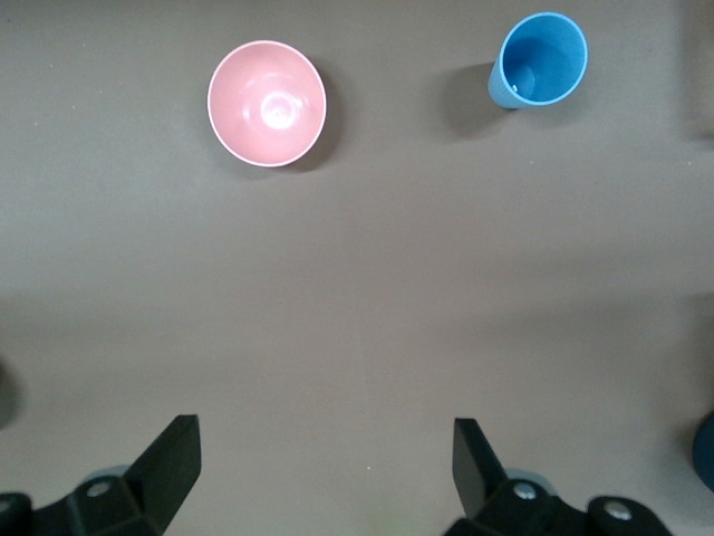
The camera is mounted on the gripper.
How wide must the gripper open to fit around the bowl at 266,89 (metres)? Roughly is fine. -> 0.13 m
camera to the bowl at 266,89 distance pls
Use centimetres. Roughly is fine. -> 52 cm
